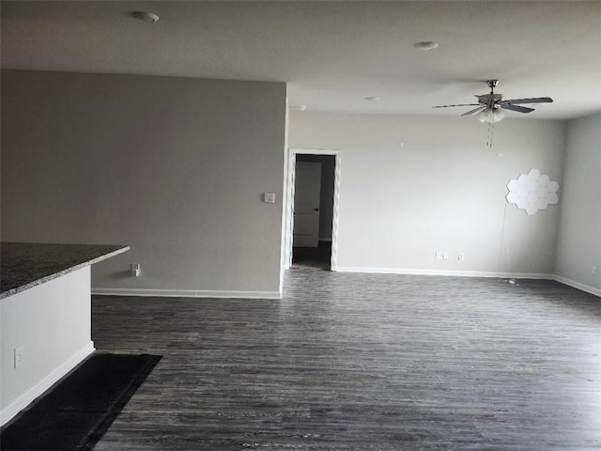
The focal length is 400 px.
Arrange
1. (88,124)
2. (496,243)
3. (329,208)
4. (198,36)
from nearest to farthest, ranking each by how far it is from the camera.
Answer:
(198,36) < (88,124) < (496,243) < (329,208)

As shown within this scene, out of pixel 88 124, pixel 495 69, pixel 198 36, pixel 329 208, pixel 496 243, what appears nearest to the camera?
pixel 198 36

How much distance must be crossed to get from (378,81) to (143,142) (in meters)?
2.95

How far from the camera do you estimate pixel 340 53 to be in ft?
12.4

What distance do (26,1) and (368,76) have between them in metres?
3.19

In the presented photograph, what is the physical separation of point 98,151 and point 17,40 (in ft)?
4.79

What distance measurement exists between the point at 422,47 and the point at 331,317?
2857 mm

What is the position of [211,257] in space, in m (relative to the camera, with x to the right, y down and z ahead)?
(-1.12, 0.41, 5.12)

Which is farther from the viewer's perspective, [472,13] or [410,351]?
[410,351]

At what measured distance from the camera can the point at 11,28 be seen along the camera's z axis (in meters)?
3.45

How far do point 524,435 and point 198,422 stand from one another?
1.94m

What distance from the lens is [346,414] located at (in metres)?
2.55

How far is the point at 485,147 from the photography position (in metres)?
6.91

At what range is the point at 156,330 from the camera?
393 centimetres

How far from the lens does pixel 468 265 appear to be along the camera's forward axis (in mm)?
7047

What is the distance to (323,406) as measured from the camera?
2.63m

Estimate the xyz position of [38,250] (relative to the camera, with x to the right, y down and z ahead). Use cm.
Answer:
(-183, 17, 283)

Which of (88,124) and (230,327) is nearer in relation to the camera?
(230,327)

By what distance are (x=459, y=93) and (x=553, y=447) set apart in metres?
4.17

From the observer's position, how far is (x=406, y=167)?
22.9ft

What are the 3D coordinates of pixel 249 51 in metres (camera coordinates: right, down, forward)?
(-0.48, -1.64, 3.82)

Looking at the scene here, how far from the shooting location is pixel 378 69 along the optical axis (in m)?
4.24

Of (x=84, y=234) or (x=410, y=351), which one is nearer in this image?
(x=410, y=351)
